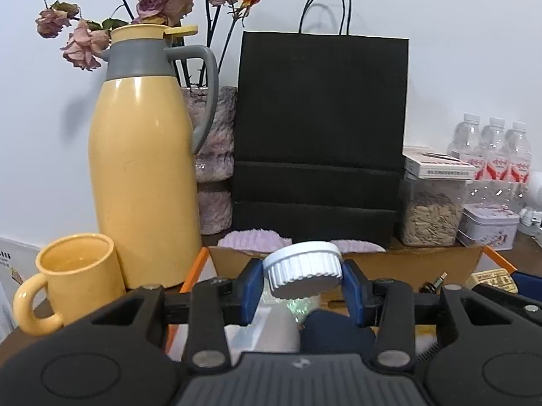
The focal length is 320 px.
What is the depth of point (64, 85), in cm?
53.2
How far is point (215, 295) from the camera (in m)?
0.093
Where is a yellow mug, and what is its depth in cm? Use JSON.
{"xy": [69, 281], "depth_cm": 22.8}
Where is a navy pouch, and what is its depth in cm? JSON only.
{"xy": [336, 331], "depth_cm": 24.4}
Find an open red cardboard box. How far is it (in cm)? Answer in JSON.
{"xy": [442, 260], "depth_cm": 33.1}
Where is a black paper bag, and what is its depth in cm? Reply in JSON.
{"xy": [319, 141], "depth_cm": 45.9}
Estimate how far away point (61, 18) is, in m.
0.338
